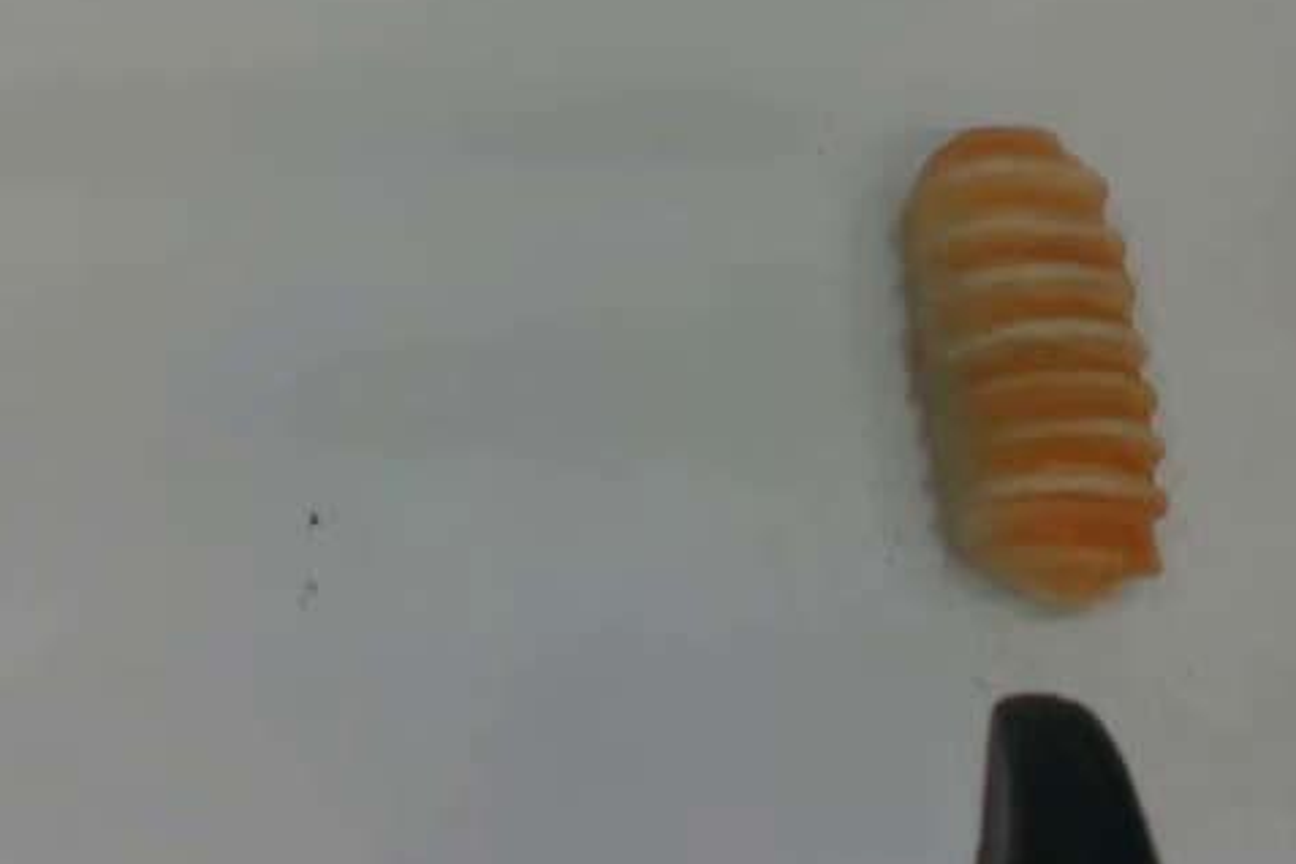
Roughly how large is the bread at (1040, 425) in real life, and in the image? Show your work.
Actual size: about 14.7 cm
Opposite edges: (986, 129), (1074, 610)
Apparent size = sqrt((1074 - 986)^2 + (610 - 129)^2) = 489 px
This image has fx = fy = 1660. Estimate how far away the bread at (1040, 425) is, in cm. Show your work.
Distance = focal length * actual size / apparent size = 1660 * 14.7 / 489 = 49.9 cm
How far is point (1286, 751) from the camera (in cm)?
46.7
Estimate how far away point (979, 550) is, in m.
0.460
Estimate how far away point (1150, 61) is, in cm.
55.7
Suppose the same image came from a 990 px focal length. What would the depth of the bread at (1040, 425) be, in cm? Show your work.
Distance = focal length * actual size / apparent size = 990 * 14.7 / 489 = 29.8 cm
